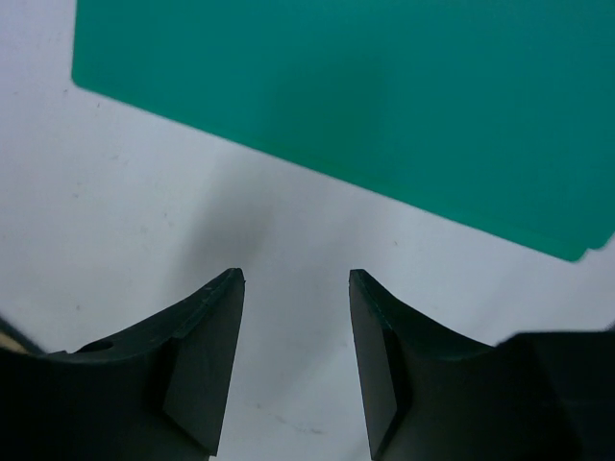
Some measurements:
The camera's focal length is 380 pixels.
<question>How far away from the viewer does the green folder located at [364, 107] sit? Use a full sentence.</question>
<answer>The green folder located at [364, 107] has a depth from the camera of 0.190 m.</answer>
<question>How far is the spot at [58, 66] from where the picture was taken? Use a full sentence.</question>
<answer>The camera's distance to the spot at [58, 66] comes out to 0.186 m.</answer>
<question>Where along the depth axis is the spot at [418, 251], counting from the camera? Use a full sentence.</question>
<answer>From where the picture was taken, the spot at [418, 251] is about 0.227 m away.</answer>
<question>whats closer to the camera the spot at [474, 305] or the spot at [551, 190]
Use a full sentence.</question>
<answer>Of the spot at [474, 305] and the spot at [551, 190], the camera is closer to the spot at [551, 190].</answer>
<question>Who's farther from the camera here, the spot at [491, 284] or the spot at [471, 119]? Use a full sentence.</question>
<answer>Ranking the spot at [491, 284] and the spot at [471, 119] by depth, the farther comes out as the spot at [491, 284].</answer>
